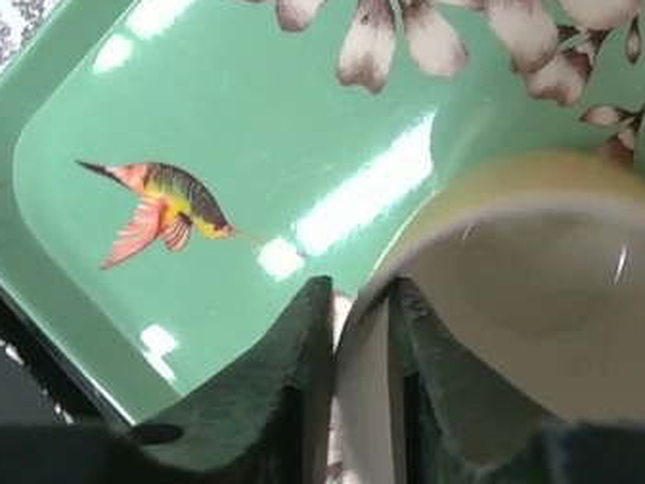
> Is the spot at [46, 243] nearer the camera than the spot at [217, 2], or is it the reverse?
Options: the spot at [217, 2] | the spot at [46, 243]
the spot at [217, 2]
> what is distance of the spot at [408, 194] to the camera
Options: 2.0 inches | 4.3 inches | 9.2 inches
9.2 inches
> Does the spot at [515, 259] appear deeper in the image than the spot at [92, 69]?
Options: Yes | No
No
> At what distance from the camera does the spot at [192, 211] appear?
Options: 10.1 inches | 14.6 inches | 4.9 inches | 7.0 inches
10.1 inches
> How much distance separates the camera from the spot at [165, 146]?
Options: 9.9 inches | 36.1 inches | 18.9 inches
9.9 inches
